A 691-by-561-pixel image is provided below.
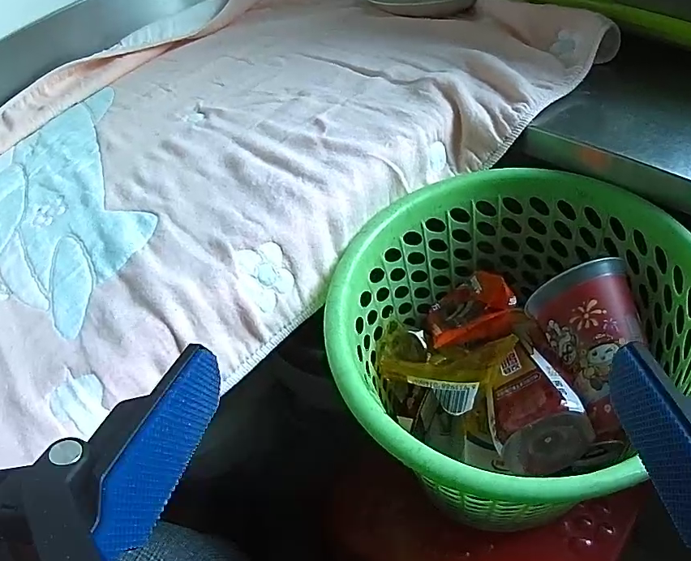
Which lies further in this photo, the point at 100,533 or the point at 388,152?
the point at 388,152

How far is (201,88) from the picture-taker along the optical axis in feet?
1.638

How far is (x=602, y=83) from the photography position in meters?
0.415

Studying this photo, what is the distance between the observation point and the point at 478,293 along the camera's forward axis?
0.362m

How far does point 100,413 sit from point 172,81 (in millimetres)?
426

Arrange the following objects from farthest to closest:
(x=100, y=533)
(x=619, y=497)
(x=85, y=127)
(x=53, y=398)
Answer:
(x=85, y=127) > (x=619, y=497) > (x=53, y=398) > (x=100, y=533)

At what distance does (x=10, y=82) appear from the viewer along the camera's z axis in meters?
0.521

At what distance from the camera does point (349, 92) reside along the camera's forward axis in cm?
43.8

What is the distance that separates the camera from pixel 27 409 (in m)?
0.240

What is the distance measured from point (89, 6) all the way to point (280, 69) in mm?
331

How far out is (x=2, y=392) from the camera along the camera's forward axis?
0.813 feet

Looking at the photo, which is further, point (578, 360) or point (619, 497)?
point (619, 497)

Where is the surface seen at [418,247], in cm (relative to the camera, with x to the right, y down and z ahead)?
(5.8, -2.6, 39.1)

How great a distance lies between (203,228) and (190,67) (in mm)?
331

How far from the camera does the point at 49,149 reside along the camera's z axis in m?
0.466

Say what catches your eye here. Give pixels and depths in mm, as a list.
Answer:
- wrappers (478, 363): 343 mm

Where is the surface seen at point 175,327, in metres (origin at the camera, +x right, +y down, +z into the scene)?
(-0.099, 0.029, 0.277)

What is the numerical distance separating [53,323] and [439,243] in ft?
0.979
